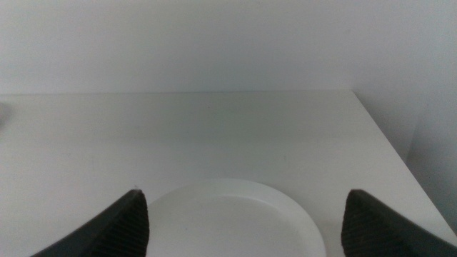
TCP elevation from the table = 0.160 m.
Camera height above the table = 0.246 m.
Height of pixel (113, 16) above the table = 0.146 m.
